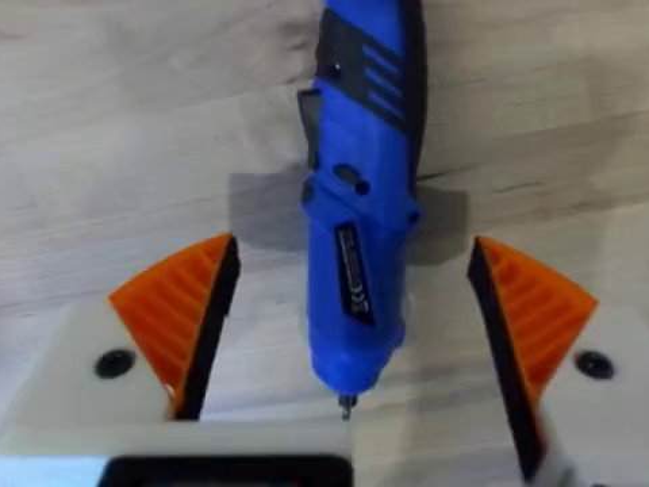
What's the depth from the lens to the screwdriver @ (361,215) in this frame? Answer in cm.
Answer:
The screwdriver @ (361,215) lies at roughly 22.4 centimetres from the camera.
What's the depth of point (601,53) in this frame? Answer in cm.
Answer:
Point (601,53) lies at roughly 22.8 centimetres from the camera.
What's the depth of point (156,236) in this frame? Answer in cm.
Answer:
Point (156,236) lies at roughly 27.5 centimetres from the camera.
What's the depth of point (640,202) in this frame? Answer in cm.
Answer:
Point (640,202) lies at roughly 24.8 centimetres from the camera.
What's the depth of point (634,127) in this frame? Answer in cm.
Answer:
Point (634,127) lies at roughly 23.7 centimetres from the camera.
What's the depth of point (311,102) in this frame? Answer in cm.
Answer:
Point (311,102) lies at roughly 21.7 centimetres from the camera.
